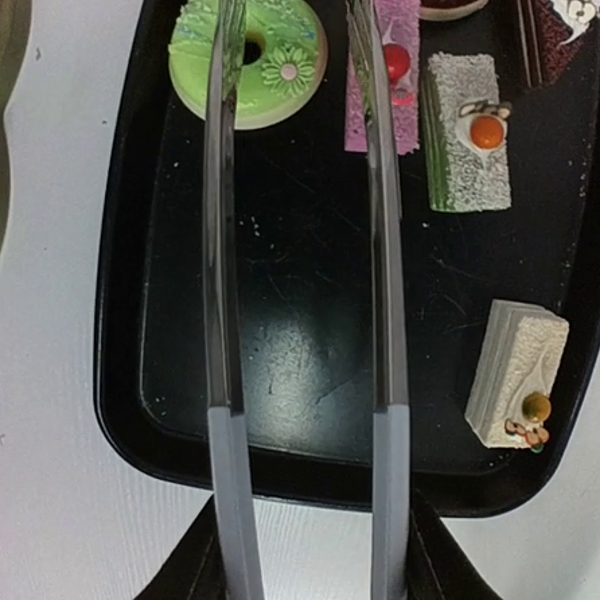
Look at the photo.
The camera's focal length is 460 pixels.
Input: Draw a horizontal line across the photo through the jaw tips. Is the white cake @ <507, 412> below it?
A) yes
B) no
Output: B)
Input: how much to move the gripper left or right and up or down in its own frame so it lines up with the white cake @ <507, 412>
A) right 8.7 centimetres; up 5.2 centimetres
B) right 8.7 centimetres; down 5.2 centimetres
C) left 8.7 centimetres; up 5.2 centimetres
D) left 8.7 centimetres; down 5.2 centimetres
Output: B)
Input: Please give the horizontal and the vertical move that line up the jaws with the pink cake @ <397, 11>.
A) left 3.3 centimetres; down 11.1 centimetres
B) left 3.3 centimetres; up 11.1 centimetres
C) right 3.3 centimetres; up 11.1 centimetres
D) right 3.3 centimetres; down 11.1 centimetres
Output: C)
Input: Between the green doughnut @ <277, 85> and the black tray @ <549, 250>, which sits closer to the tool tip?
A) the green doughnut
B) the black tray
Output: A)
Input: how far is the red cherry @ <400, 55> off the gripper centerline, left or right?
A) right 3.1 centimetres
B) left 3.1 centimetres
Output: A)
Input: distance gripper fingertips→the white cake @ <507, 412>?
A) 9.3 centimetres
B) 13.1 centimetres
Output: B)
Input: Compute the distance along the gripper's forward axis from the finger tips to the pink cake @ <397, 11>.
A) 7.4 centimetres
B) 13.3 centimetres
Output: B)
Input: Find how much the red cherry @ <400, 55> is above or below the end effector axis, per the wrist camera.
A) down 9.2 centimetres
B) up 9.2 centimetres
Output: B)
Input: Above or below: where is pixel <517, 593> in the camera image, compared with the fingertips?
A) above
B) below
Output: B)
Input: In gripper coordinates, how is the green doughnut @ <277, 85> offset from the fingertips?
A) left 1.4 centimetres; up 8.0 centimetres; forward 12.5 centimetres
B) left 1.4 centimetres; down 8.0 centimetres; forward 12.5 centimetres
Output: A)
